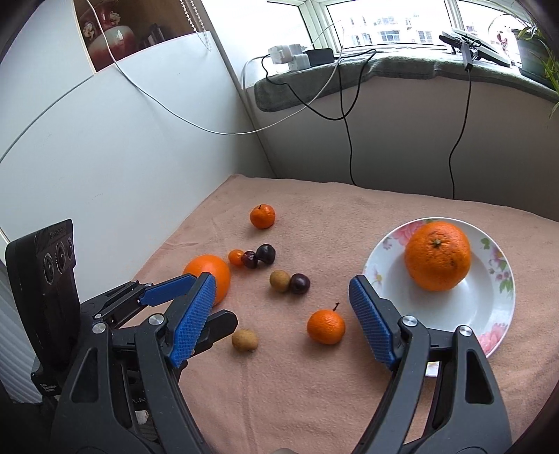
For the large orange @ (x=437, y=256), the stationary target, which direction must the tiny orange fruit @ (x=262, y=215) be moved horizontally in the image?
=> right
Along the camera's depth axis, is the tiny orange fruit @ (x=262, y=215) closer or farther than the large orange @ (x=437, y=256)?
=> farther
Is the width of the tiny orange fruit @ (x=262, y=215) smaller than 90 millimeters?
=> Yes
